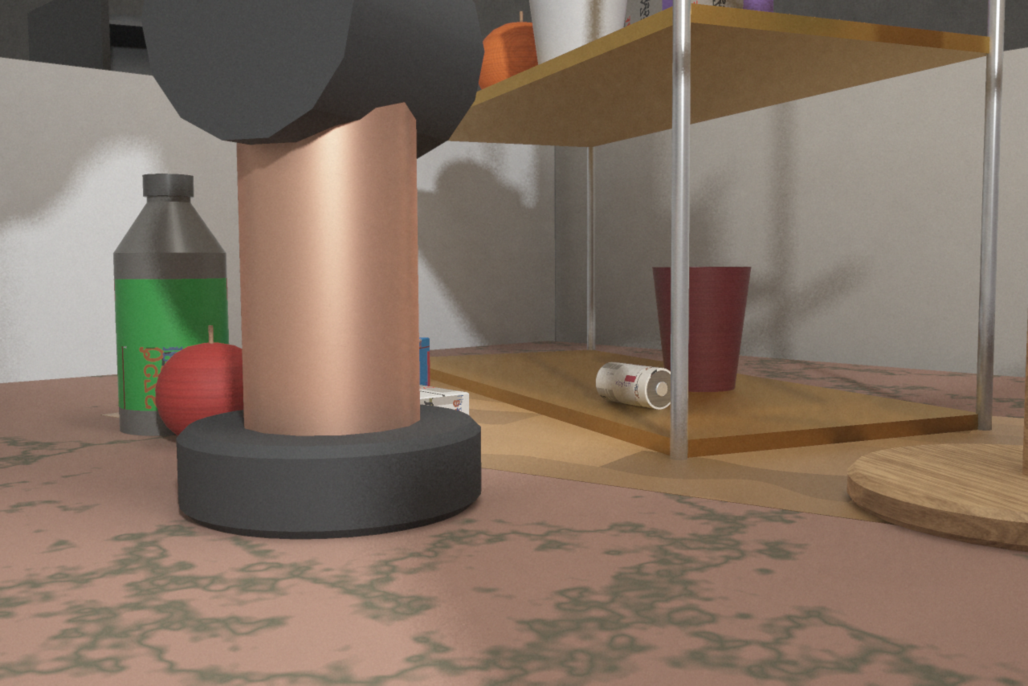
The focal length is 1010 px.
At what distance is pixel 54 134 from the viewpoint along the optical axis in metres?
0.900

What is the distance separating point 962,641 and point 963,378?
658mm

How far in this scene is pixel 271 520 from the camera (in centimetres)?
37.1

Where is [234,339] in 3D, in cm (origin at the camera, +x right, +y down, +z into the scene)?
(-28.5, -0.4, 102.6)

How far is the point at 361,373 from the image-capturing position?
397 millimetres

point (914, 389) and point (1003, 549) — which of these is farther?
point (914, 389)

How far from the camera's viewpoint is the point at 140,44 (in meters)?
2.239

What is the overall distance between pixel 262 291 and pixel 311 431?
0.058 meters

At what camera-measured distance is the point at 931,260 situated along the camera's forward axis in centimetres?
96.0

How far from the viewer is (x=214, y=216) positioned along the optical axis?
1.005 meters

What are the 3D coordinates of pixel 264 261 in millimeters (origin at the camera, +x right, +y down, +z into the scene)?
(-98, -32, 394)

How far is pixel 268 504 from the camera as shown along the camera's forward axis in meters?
0.371

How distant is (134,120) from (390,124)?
64.0 cm

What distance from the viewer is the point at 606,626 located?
11.14 inches

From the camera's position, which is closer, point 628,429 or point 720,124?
point 628,429

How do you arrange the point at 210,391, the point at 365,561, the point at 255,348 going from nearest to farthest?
the point at 365,561, the point at 255,348, the point at 210,391

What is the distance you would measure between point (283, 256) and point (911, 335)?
757 millimetres
